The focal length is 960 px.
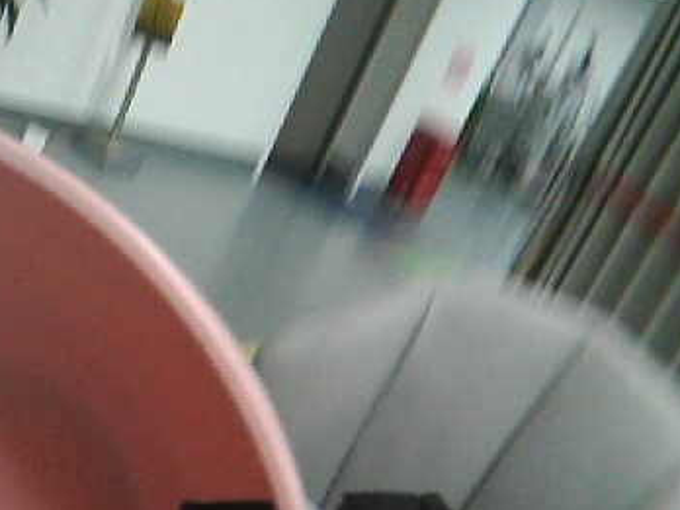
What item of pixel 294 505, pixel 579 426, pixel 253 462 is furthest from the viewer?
pixel 579 426

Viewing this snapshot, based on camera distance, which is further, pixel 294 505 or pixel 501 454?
pixel 501 454

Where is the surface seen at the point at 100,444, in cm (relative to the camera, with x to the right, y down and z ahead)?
(-3.9, 3.1, 15.4)

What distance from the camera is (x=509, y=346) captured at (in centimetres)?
96.5

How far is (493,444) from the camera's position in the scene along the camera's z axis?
37.41 inches

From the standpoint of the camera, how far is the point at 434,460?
0.949 meters

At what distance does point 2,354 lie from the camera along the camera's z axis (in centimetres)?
15.6

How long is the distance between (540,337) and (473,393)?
89 mm

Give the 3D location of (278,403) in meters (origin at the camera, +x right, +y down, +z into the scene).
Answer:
(-0.059, 0.142, 0.910)

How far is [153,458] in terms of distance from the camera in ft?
0.477

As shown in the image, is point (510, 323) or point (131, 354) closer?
point (131, 354)

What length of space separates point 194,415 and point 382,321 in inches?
32.61

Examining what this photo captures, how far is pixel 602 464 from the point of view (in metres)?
0.892

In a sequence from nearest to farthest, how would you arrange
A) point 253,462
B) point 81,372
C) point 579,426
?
point 253,462 < point 81,372 < point 579,426

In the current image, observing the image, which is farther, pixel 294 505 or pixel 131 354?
pixel 131 354

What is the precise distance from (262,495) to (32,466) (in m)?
0.056

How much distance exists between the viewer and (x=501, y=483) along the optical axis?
0.938 metres

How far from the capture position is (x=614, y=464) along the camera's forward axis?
887mm

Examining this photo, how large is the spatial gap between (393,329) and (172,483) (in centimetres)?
82.1

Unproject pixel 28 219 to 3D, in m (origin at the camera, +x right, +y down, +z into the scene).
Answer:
(-0.043, -0.005, 0.132)

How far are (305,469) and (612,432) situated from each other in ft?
0.956

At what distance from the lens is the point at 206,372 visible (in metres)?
0.125
